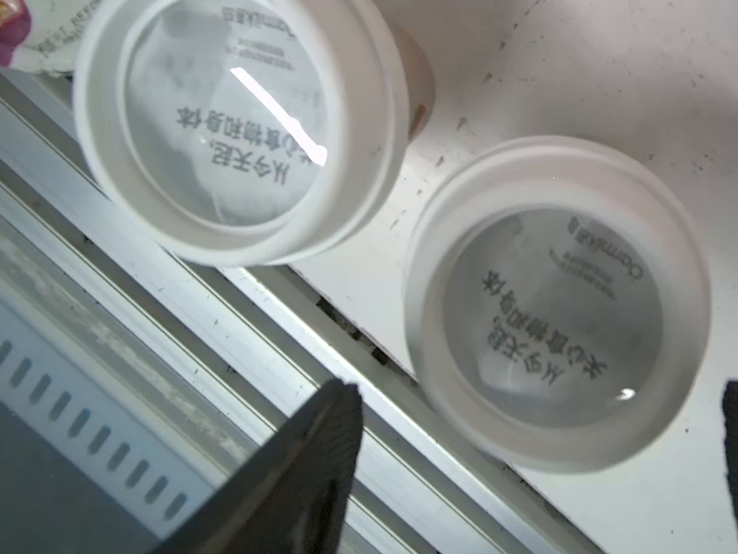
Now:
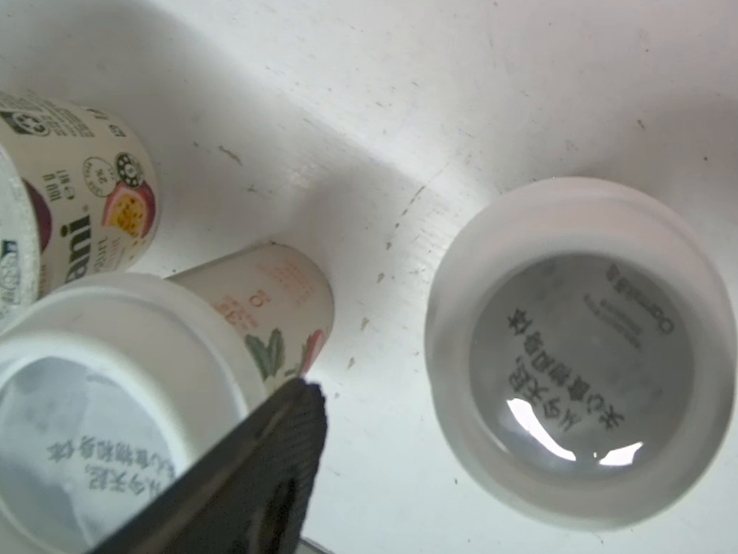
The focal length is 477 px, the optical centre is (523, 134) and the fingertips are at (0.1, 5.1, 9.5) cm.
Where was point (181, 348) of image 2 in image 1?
[349, 30]
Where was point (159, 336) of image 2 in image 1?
[327, 6]
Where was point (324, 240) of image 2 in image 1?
[436, 27]
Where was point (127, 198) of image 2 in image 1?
out of view
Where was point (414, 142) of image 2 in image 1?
out of view
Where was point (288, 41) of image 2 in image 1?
out of view
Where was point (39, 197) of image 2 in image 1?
out of view
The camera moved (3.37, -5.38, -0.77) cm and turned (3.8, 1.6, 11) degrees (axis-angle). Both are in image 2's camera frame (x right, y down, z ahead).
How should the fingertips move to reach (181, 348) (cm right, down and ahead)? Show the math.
Same point in image 1: (349, 30)
Lens distortion: small, but non-square pixels can throw off triangulation
Depth ≈ 10.8 cm
Right of the camera ≈ -7.8 cm
Down from the camera ≈ 4.5 cm
From the fingertips = (right, down, depth) - fingertips = (-7.8, 4.5, 10.8) - (0.1, 5.1, 9.5) = (-7.9, -0.6, 1.3) cm
Is that point where the fingertips would close? no
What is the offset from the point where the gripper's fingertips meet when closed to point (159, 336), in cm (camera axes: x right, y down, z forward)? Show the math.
Same point in image 1: (327, 6)
Lens distortion: small
Without the rotation = (327, 6) rotated by (-3.8, -1.6, -11) degrees = (296, 79)
Disparity in y = 79 - 336 = -257 px
Pixels from centre = 79 - 134 = -55 px
Depth = (focal length · move down - pixels from centre · move ahead) / disparity = (477 · (-5.38) - (-55) · (-0.77)) / (-257) = (-2566.26 - 42.35) / (-257) = -2608.61 / (-257) = 10.2 cm
Right of the camera ≈ -7.8 cm
Down from the camera ≈ 4.0 cm
From the fingertips = (right, down, depth) - fingertips = (-7.8, 4.0, 10.2) - (0.1, 5.1, 9.5) = (-7.9, -1.1, 0.7) cm
Is that point where the fingertips would close? no
